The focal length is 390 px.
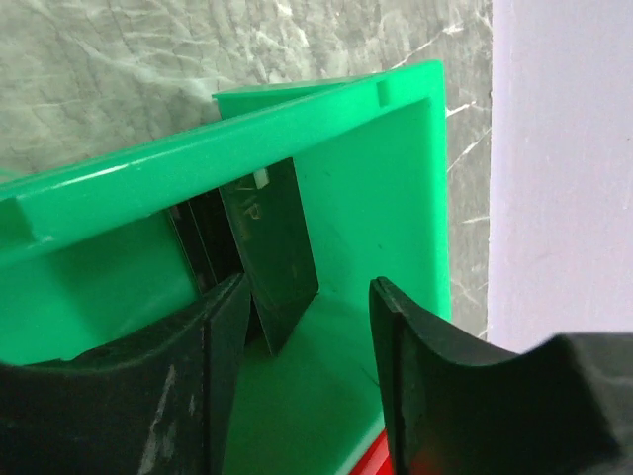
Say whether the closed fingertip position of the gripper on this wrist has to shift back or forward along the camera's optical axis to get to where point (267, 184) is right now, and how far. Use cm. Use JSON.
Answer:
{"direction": "forward", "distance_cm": 2.0}

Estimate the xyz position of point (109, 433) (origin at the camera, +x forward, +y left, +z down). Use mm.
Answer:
(57, 32, 29)

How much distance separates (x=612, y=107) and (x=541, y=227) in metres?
0.128

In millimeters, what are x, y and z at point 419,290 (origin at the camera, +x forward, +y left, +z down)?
(163, -40, 23)

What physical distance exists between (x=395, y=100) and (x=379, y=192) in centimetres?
4.9

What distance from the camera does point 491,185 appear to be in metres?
0.396

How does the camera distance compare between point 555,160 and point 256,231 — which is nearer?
point 256,231

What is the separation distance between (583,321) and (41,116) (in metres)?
0.488

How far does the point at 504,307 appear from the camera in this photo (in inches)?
18.55

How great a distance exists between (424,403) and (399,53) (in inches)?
8.85

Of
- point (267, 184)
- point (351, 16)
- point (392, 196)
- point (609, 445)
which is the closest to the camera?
point (609, 445)

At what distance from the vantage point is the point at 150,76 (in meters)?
0.136

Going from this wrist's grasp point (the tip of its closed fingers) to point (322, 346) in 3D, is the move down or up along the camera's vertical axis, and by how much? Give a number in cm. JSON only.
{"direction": "down", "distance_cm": 3.6}

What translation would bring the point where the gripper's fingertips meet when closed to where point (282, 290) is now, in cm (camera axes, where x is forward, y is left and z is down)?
(3.9, 1.7, 1.0)

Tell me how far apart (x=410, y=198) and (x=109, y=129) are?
0.352 ft

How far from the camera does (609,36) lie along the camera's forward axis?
1.004 ft

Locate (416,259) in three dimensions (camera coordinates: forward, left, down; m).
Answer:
(0.156, -0.037, 0.010)

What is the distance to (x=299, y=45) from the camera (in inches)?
7.16

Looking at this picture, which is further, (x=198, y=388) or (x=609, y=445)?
(x=198, y=388)

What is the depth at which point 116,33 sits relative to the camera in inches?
4.94

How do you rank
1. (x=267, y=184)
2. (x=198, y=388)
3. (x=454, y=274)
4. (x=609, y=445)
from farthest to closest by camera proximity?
(x=454, y=274)
(x=267, y=184)
(x=198, y=388)
(x=609, y=445)

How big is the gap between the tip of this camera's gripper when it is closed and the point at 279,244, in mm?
39

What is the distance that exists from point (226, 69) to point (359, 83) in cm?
8.1

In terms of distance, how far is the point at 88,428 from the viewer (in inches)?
2.10

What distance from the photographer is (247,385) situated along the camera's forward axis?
16.9cm

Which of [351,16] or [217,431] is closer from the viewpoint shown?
[217,431]

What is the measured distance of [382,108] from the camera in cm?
10.6
